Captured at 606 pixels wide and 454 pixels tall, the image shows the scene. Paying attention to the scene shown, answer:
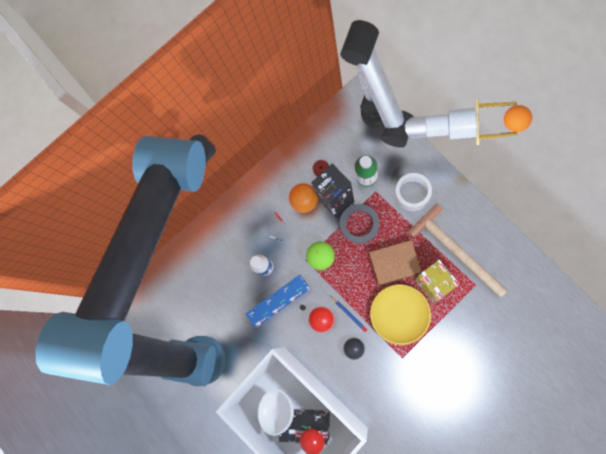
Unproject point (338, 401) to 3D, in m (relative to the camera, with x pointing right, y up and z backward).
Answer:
(0.092, -0.452, -1.376)

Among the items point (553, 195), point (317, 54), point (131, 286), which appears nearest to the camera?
point (131, 286)

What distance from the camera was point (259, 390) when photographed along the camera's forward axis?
4.693 ft

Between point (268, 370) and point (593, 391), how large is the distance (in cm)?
82.3

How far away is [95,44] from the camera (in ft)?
8.574

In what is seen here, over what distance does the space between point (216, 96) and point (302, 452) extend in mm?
942

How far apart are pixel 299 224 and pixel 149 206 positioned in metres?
0.601

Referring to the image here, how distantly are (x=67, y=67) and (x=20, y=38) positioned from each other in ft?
1.545

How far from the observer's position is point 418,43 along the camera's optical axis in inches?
93.83

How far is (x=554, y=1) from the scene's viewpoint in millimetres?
2334

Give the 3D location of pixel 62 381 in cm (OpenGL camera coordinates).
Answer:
(-54.6, -35.2, -121.1)

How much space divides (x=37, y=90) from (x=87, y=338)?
7.210ft

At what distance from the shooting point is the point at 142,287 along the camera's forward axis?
1535 mm

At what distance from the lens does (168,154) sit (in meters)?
1.018

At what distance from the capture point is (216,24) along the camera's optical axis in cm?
112.6

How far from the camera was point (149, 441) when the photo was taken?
4.372ft

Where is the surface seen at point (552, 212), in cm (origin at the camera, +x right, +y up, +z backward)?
(101.4, 6.0, -216.3)

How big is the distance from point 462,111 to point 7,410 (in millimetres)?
1155

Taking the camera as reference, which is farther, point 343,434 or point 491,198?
point 491,198

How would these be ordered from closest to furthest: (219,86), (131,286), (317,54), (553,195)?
(131,286) → (219,86) → (317,54) → (553,195)

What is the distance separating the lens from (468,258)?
139.8 cm

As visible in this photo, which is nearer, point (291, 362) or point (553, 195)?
point (291, 362)

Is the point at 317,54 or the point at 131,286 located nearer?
the point at 131,286
